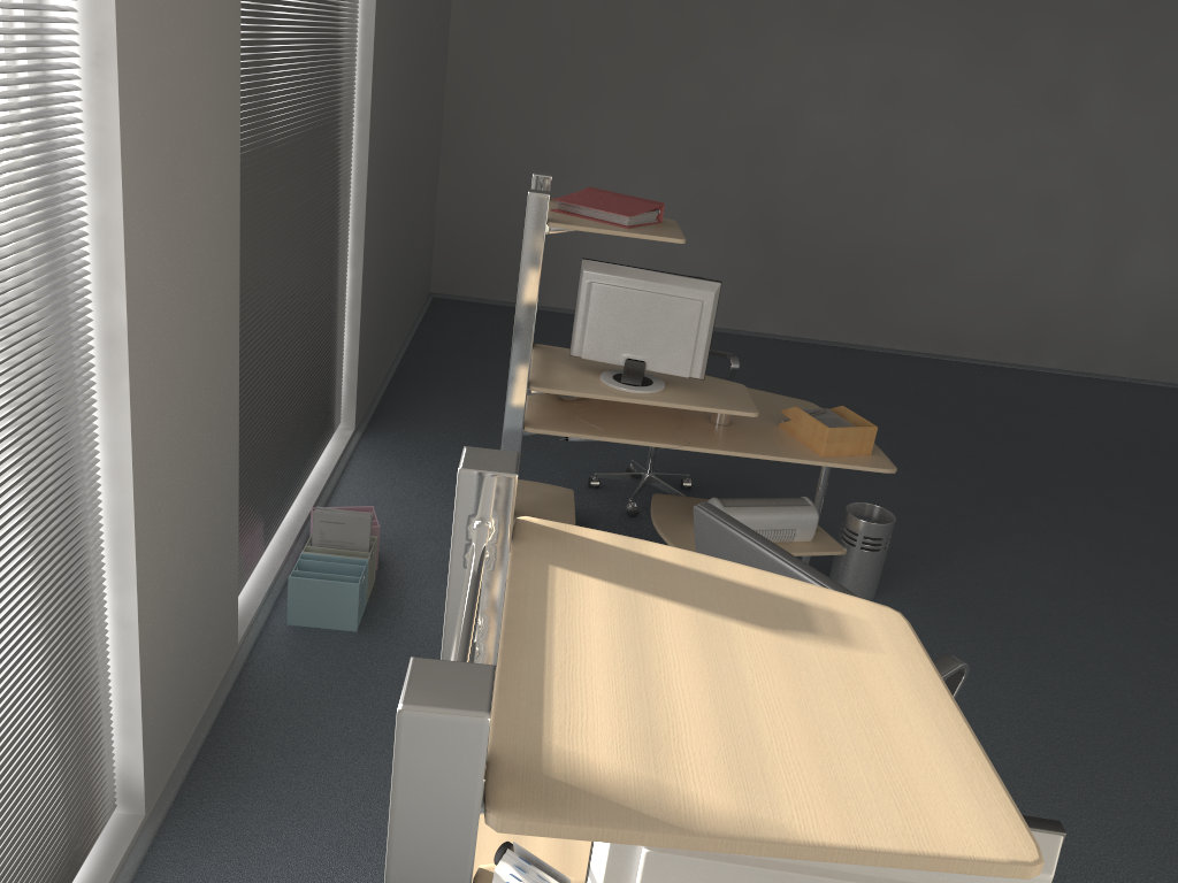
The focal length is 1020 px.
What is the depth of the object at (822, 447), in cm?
396.6
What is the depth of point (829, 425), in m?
3.915
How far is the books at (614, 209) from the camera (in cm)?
365.9
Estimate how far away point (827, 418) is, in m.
3.947
